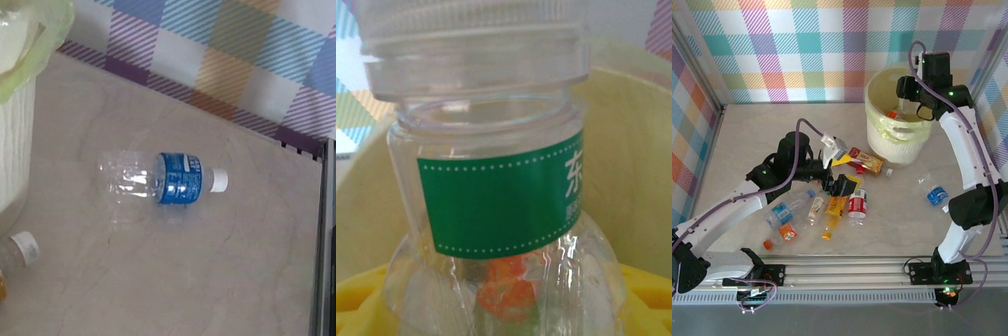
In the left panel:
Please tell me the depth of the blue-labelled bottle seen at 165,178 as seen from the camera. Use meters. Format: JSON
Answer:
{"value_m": 0.456}
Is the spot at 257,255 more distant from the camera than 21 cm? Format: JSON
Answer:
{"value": true}
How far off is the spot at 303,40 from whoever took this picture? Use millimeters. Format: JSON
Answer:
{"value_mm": 616}
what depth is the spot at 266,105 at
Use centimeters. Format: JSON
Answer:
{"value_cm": 70.7}
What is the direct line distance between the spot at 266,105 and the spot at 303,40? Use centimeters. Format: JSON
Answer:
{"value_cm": 13.3}
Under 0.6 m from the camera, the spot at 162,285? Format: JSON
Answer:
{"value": true}
